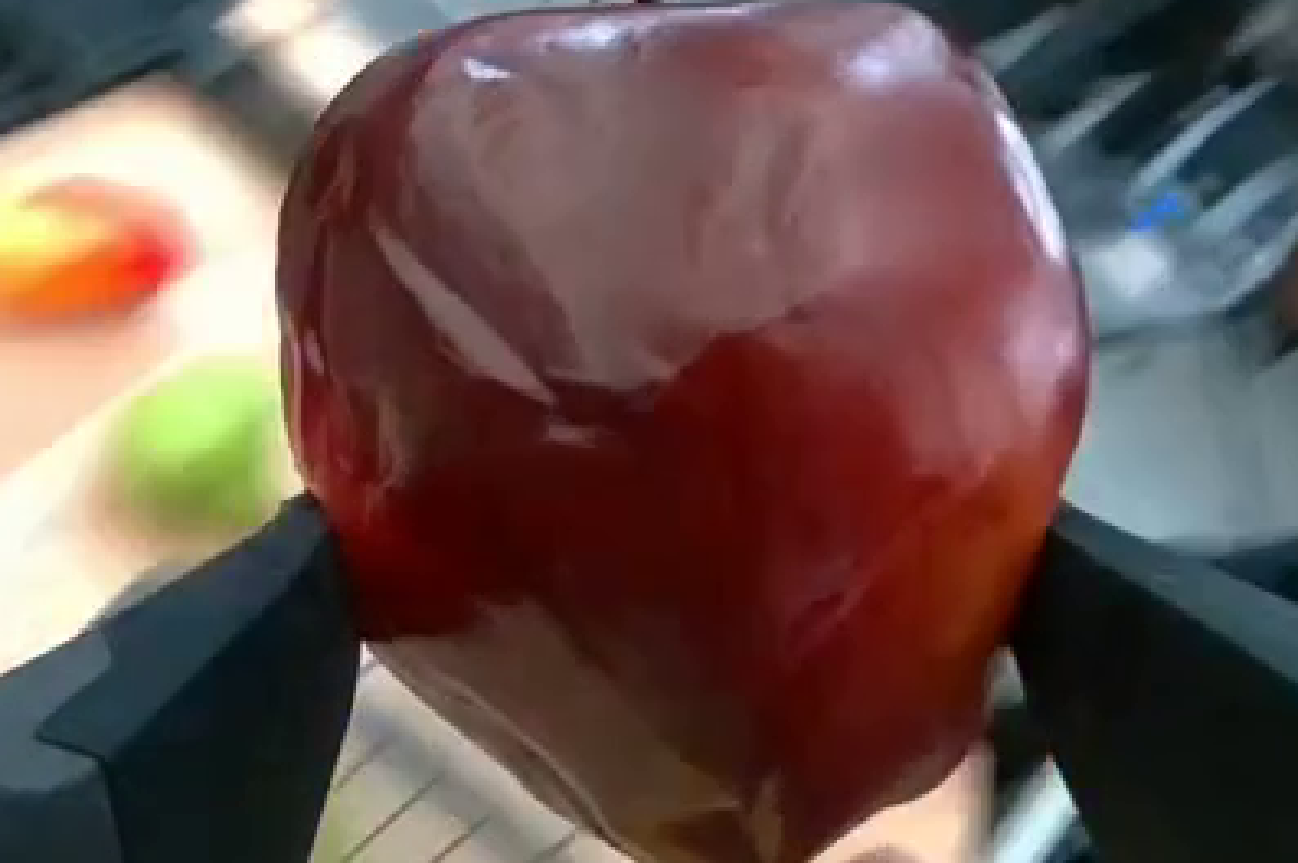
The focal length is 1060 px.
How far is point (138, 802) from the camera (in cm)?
6.3
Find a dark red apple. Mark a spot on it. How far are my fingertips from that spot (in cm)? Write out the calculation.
Where the fingertips would meet: at (682, 551), depth ≈ 11.0 cm
Dark red apple: at (681, 302), depth ≈ 7.9 cm
Forward = object depth − fingertip depth = 7.9 − 11.0 = -3.1 cm
Right of the fingertips ≈ -0.3 cm
Down from the fingertips ≈ -2.4 cm
Straight-line distance = √(forward² + right² + down²) = √((-3.1)² + (-0.3)² + (-2.4)²) = 3.9 cm
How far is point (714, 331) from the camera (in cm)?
7.8
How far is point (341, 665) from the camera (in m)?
0.096
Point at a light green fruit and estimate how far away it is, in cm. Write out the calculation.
Position in the image: (194, 442)
Opposite edges: (196, 364), (196, 527)
Span in pixels = 527 − 364 = 163 px
Physical span ≈ 7.8 cm
Distance = focal length × physical span ÷ span in pixels = 1060 × 7.8 ÷ 163 = 50.7 cm
